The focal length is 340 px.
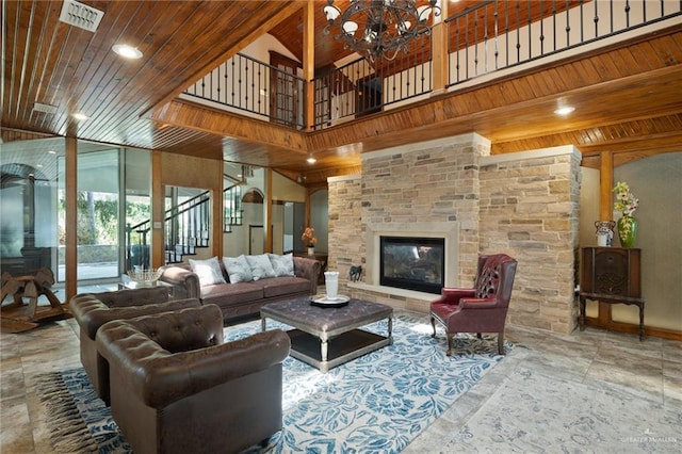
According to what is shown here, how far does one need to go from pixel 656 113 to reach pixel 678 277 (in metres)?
2.02

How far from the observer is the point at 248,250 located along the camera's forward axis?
24.4ft

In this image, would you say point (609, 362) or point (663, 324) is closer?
point (609, 362)

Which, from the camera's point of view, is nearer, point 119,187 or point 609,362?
point 609,362

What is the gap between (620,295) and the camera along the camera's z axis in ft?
13.7

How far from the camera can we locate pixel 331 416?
8.14ft

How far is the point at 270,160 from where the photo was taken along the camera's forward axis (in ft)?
22.2

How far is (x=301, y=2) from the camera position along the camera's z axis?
2.13 metres

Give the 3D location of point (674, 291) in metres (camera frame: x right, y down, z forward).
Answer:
(4.13, 0.80, 4.16)

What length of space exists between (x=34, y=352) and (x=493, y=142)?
6583mm

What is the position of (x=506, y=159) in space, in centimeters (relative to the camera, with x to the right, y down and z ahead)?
(233, -95, 473)

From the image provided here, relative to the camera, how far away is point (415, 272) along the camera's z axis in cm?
554

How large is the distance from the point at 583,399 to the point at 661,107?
3.37m

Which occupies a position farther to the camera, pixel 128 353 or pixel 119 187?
pixel 119 187

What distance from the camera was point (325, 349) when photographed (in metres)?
3.20

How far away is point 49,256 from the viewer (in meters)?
5.21

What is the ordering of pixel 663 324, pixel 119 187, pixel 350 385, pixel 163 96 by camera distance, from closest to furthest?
pixel 350 385 < pixel 163 96 < pixel 663 324 < pixel 119 187

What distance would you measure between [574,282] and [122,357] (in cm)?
521

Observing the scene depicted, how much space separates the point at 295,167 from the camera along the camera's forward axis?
25.4 feet

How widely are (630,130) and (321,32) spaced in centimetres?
555

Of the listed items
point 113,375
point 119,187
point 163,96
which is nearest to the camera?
point 113,375

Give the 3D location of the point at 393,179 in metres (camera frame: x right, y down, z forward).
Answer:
(0.90, -0.81, 5.71)

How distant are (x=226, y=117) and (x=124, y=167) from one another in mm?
2919
